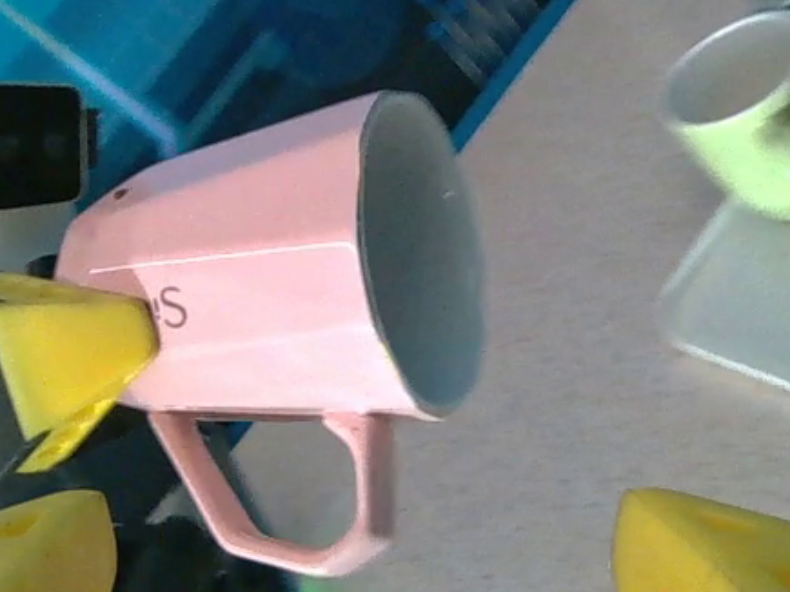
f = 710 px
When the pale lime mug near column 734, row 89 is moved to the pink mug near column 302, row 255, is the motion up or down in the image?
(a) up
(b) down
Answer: (b) down
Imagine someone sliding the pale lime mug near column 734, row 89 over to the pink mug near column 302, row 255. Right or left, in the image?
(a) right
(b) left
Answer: (b) left
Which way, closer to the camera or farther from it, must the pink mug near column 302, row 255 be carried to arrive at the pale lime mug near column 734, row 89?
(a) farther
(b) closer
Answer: (a) farther
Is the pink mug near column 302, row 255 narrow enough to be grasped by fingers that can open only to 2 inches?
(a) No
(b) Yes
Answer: (a) No
